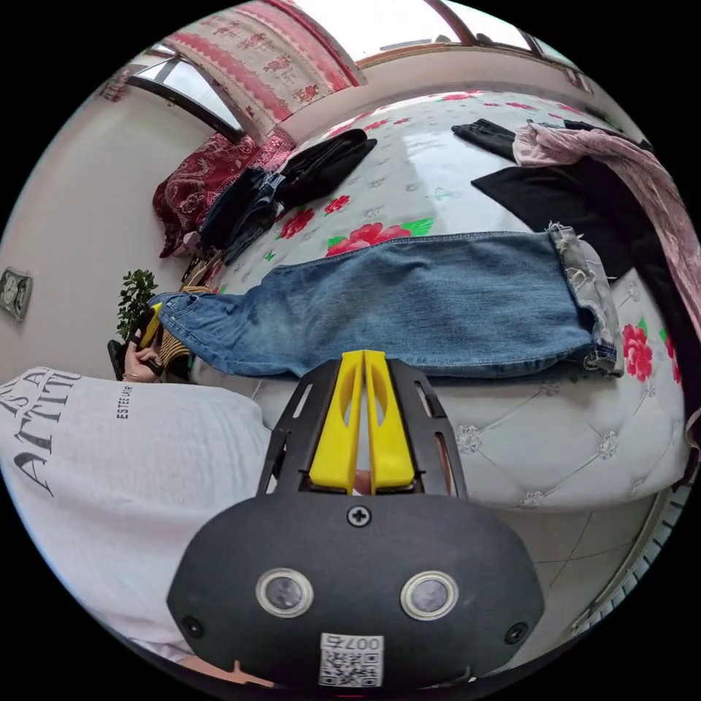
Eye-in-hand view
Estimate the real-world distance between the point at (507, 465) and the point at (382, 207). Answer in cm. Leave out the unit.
56.6
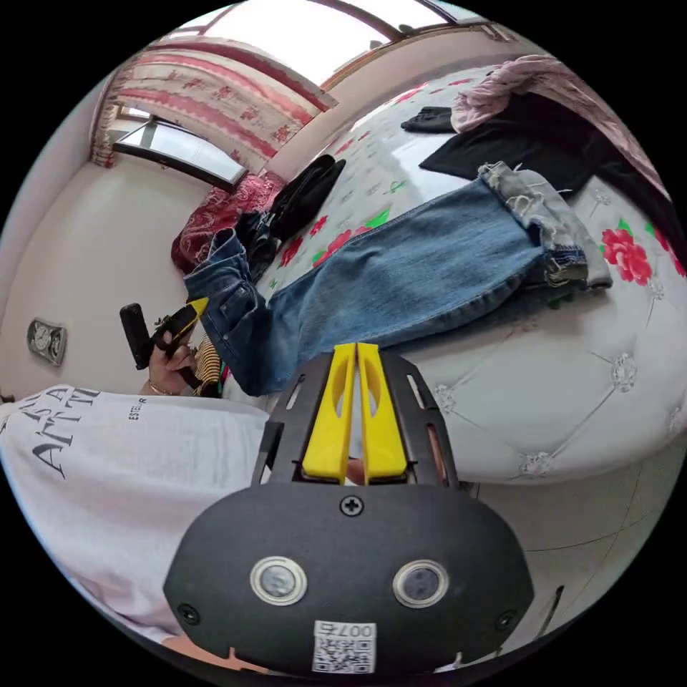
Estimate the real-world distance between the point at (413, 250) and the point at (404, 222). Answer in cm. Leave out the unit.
6.6
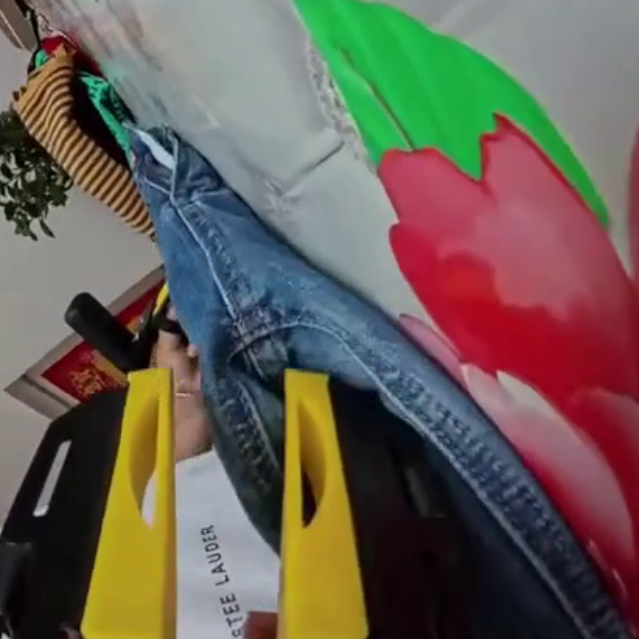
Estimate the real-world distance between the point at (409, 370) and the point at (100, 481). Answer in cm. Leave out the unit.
8.3
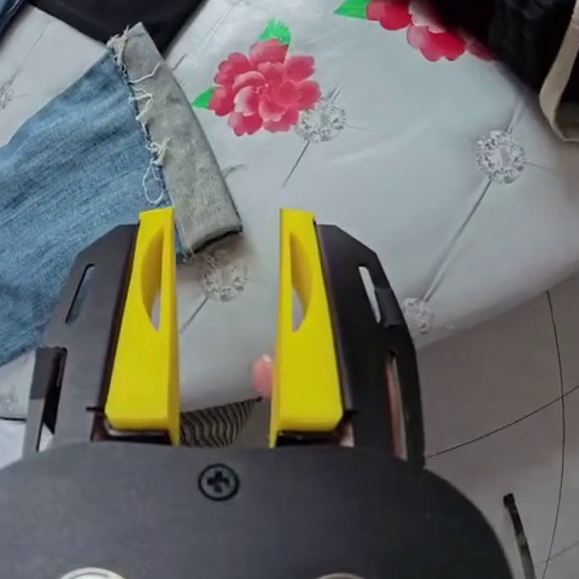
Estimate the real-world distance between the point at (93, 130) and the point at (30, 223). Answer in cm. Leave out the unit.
11.6
